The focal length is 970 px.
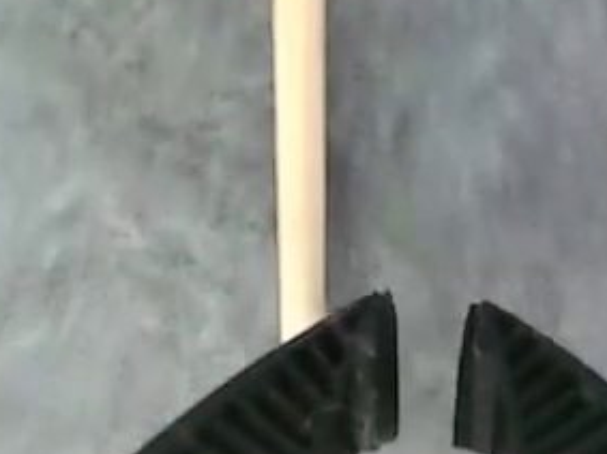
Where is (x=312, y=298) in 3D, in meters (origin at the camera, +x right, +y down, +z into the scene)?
(0.001, 0.010, 0.145)

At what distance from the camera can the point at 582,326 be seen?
0.14 meters

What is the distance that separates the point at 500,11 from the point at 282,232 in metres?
0.04

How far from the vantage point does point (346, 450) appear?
0.376ft

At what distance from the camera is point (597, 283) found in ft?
0.44

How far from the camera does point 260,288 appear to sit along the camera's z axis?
0.15 metres

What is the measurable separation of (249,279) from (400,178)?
0.095ft

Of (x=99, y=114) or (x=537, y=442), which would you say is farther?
(x=99, y=114)

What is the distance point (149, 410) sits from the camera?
16.4 cm

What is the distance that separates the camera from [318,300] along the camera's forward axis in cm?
14.5

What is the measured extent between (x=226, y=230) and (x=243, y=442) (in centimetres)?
4.7

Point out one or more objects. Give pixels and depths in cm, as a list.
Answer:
- long chopstick (294, 5): 12.4 cm

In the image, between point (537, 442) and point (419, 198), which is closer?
point (537, 442)

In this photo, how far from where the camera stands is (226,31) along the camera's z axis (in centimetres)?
13.2

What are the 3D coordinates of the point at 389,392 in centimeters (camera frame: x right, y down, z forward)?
(1.1, 2.0, 12.1)

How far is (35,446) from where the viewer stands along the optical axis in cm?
17.4
